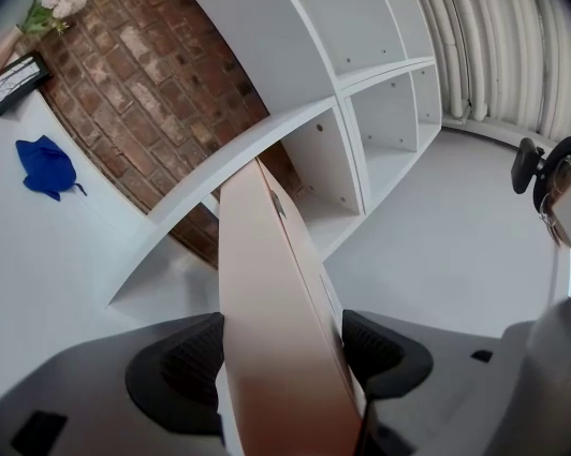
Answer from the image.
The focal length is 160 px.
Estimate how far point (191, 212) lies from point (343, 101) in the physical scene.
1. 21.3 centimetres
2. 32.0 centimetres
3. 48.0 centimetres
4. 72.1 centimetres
3. 48.0 centimetres
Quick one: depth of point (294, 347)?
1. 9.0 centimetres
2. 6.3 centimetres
2. 6.3 centimetres
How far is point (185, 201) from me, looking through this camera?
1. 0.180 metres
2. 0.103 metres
1. 0.180 metres
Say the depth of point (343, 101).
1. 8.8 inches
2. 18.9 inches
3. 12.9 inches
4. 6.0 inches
1. 8.8 inches
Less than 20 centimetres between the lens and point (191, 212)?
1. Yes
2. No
2. No
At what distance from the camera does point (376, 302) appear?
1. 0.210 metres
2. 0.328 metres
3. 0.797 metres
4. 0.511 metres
4. 0.511 metres
